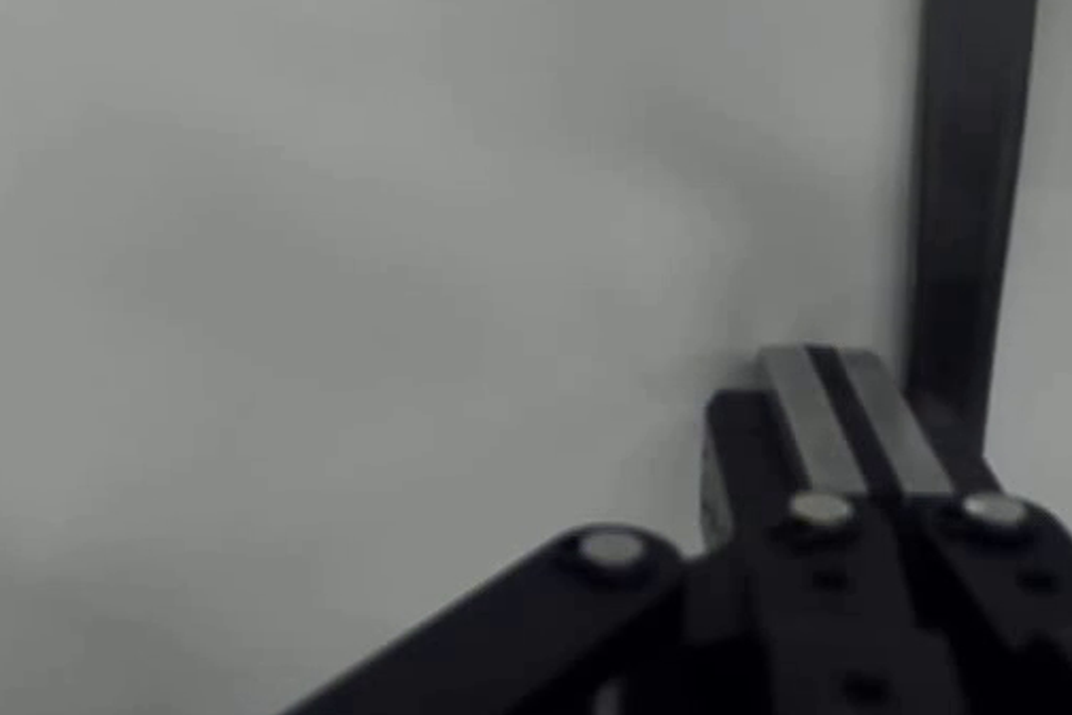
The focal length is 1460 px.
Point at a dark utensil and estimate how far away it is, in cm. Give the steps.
Pixel: (983, 15)
Edge pixels: (918, 30), (1032, 41)
Apparent size = sqrt((1032 - 918)^2 + (41 - 30)^2) = 115 px
Actual size ≈ 1.2 cm
Distance from the camera = focal length * actual size / apparent size = 1460 * 1.2 / 115 = 15.2 cm
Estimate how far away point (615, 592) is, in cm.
11.5
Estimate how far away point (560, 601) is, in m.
0.114
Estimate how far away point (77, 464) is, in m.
0.174
